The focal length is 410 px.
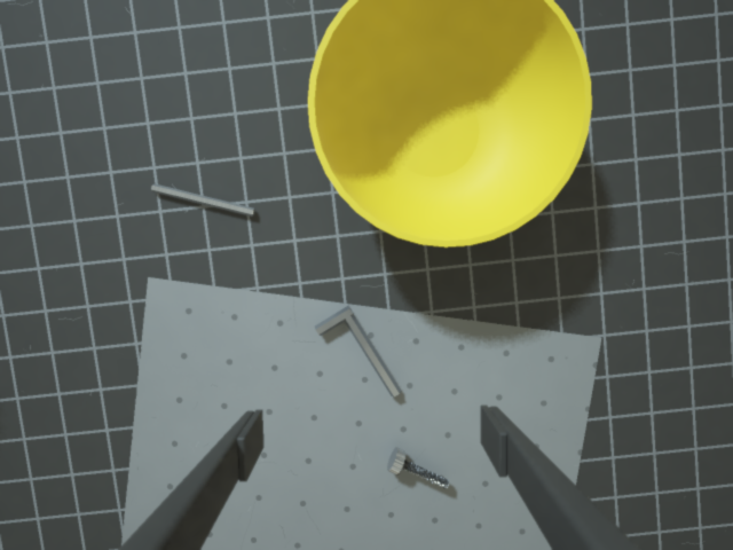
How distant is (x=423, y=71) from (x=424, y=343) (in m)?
0.161

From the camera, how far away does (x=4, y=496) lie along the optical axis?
26.1cm

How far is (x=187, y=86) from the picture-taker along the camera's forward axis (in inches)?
9.61

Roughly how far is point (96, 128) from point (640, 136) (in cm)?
32.5

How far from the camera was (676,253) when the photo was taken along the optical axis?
252 mm

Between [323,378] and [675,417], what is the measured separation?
222mm

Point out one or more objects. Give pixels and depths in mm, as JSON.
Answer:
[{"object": "bolt", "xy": [412, 468], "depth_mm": 250}, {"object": "hex key", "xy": [363, 344], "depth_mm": 248}, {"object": "bowl", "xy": [449, 114], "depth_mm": 242}]

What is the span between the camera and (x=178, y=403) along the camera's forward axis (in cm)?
25.6

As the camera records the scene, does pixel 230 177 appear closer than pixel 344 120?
No

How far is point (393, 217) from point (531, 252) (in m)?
0.093

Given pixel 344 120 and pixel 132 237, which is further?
pixel 132 237

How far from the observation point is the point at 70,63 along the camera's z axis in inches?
9.57

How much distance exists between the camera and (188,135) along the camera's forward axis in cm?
24.6

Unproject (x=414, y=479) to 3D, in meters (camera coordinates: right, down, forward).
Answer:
(0.030, 0.129, 0.260)

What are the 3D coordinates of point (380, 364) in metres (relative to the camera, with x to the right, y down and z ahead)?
(0.009, 0.054, 0.249)

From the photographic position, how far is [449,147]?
243mm

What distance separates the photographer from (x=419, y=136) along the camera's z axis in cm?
24.2
